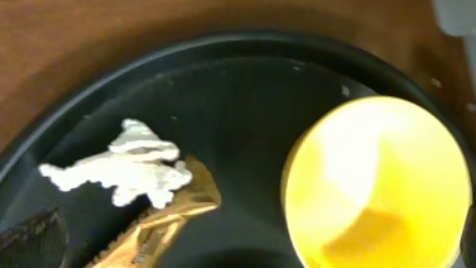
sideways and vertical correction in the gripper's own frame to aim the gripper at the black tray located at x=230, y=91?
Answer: 25 millimetres left / 50 millimetres down
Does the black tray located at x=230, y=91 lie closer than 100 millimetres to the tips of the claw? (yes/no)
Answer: no
